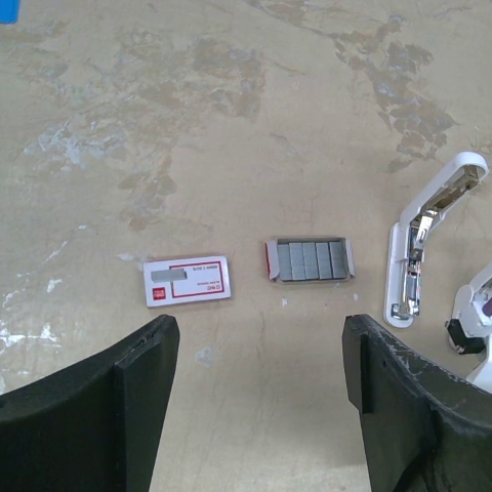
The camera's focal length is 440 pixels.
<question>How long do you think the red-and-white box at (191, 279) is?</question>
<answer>6.8 cm</answer>
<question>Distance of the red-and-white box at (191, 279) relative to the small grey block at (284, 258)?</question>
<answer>8.7 cm</answer>
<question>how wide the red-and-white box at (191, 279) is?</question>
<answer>3.7 cm</answer>
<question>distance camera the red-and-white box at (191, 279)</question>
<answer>36.5 cm</answer>
